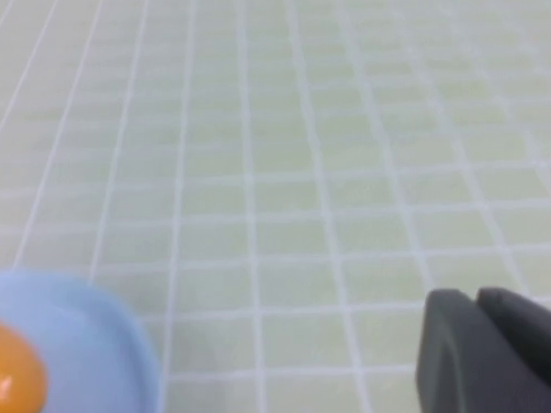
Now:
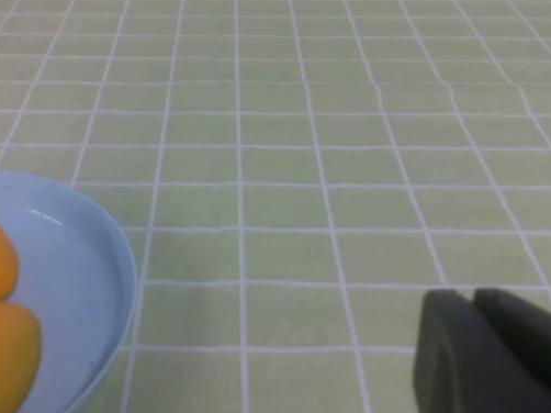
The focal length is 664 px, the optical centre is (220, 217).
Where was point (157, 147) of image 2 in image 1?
[172, 223]
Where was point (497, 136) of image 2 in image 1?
[505, 190]
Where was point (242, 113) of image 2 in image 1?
[252, 178]
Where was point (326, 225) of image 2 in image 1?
[339, 302]
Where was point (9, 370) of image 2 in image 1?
out of view
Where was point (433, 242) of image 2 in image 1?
hidden
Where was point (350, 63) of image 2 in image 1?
[356, 112]
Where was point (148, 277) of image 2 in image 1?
[170, 372]
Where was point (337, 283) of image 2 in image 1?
[353, 368]
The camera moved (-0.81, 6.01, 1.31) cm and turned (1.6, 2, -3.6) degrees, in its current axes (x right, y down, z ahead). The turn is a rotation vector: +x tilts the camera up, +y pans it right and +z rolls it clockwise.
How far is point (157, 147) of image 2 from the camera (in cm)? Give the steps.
In image 1: (172, 223)
Lens distortion: small
Corrected for the turn = (172, 223) rotated by (-1.6, -2, 3.6) degrees = (148, 238)
Disparity in y = 238 - 147 = 91 px
Pixels from centre = 238 - 217 = 21 px
Depth = (focal length × move down - pixels from centre × move ahead) / disparity = (664 × 6.01 - 21 × 1.31) / 91 = (3990.64 - 27.51) / 91 = 3963.13 / 91 = 43.6 cm
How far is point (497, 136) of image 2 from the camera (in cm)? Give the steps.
In image 1: (505, 190)
Lens distortion: small
Corrected for the turn = (505, 190) rotated by (-1.6, -2, 3.6) degrees = (478, 226)
Disparity in y = 226 - 136 = 90 px
Pixels from centre = 226 - 217 = 9 px
Depth = (focal length × move down - pixels from centre × move ahead) / disparity = (664 × 6.01 - 9 × 1.31) / 90 = (3990.64 - 11.79) / 90 = 3978.85 / 90 = 44.2 cm
